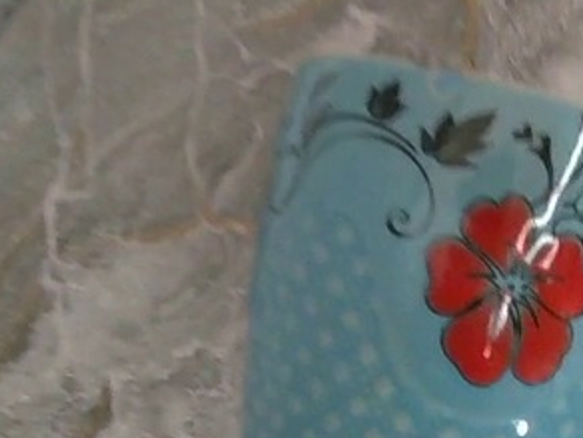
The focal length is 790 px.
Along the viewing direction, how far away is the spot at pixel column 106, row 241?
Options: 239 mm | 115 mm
239 mm
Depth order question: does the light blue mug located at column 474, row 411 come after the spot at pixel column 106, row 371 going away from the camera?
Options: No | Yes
No
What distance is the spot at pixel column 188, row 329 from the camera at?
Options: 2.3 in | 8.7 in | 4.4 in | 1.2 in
8.7 in
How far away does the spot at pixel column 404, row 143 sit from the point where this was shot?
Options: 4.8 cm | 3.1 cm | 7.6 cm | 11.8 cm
11.8 cm
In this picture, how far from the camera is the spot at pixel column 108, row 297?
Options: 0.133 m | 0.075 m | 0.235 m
0.235 m
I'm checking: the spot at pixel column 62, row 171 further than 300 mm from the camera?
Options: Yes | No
No
